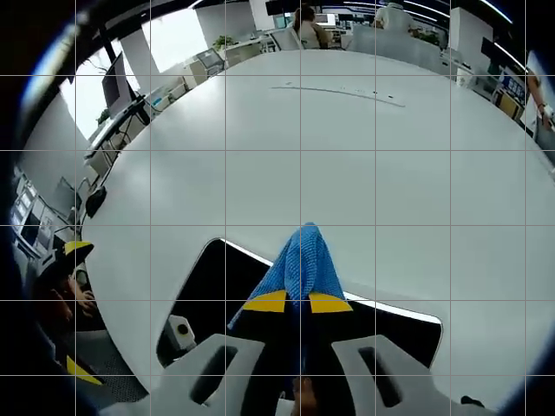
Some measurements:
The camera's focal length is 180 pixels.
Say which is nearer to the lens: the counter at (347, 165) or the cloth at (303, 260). The cloth is nearer.
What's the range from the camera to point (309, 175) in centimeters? 19.2 centimeters, roughly.
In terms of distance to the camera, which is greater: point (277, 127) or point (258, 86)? That would be point (258, 86).
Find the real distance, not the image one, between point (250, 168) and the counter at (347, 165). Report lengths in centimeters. Just about 11.4 centimeters.
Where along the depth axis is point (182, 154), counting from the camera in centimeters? About 26.7 centimeters from the camera.
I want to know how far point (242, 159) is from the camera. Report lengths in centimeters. Somewhere near 22.6 centimeters.
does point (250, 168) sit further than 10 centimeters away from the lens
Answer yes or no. Yes.
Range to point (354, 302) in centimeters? Close to 11.7 centimeters.
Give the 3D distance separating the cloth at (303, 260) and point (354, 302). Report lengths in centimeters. It's about 5.7 centimeters.
